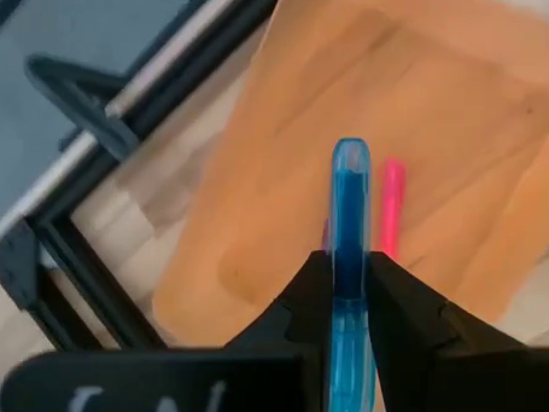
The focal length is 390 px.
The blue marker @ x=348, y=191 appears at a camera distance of 9.7 centimetres.
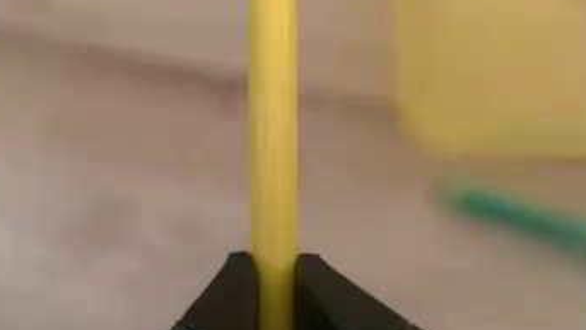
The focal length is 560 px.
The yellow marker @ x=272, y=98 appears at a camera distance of 10.9 centimetres.
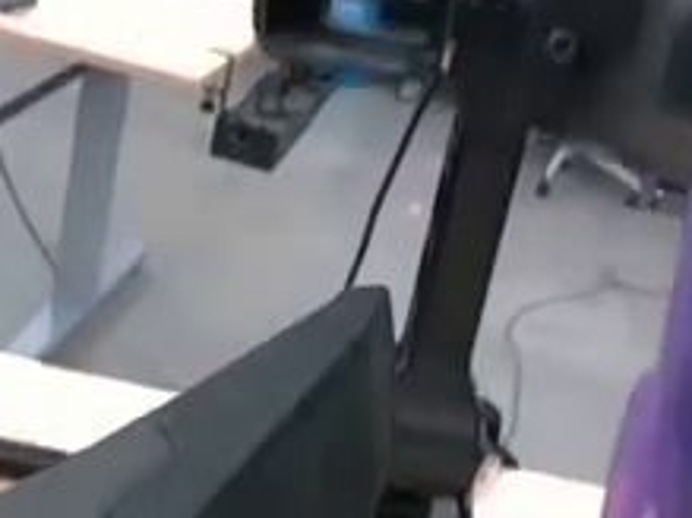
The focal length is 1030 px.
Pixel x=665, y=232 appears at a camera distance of 398.5 centimetres.
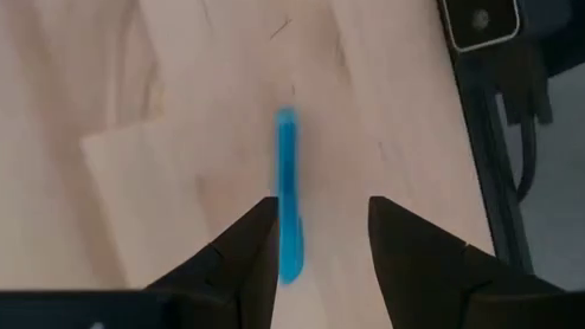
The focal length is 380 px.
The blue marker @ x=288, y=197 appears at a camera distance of 19.7 centimetres.
